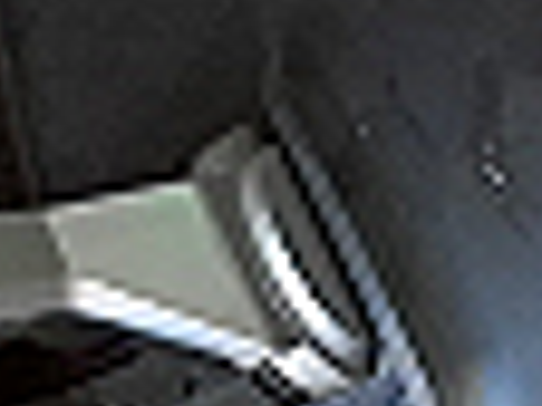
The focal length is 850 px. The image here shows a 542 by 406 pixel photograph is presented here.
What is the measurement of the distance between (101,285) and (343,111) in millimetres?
178

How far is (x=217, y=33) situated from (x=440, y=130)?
15.8 cm

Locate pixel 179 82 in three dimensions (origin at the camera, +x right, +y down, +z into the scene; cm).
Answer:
(-5.1, -7.0, 50.0)

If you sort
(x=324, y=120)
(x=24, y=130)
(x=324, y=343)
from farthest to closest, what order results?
(x=24, y=130), (x=324, y=120), (x=324, y=343)

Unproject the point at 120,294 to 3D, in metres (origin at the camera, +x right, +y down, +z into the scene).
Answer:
(-0.047, 0.029, 0.289)

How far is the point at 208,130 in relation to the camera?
0.485m

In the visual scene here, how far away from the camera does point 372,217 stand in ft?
1.344

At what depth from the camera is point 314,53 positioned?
0.433 m

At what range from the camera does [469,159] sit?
1.283ft

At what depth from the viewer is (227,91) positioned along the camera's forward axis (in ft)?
1.585

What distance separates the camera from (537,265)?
1.224 ft

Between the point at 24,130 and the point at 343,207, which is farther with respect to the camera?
the point at 24,130

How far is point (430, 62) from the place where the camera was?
0.404 metres

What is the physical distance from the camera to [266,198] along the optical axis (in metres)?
0.357

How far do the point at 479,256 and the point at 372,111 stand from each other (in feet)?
0.294

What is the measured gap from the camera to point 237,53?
19.07 inches

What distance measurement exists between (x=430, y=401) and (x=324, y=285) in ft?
0.234

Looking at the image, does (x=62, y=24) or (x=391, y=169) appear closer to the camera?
(x=391, y=169)

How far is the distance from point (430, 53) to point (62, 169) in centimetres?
24.1

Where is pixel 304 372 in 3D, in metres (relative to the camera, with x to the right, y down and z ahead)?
(0.015, 0.068, 0.349)

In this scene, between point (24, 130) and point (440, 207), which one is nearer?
point (440, 207)

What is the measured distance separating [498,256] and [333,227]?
3.04 inches

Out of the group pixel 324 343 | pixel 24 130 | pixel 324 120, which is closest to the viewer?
pixel 324 343
